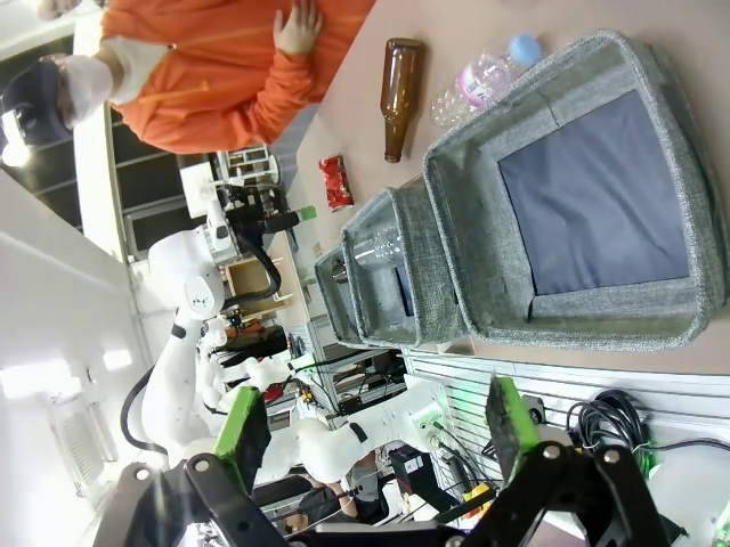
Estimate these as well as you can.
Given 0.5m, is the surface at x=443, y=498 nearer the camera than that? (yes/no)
No
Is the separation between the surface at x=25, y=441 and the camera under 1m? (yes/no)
No
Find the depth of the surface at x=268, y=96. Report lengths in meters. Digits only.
0.798
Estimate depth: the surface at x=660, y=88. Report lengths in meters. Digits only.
0.214
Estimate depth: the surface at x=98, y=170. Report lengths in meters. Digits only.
4.956
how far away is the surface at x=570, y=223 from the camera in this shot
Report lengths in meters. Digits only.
0.375
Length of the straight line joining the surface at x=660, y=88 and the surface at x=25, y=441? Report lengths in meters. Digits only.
2.689
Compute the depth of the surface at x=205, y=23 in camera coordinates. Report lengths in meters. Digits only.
0.623
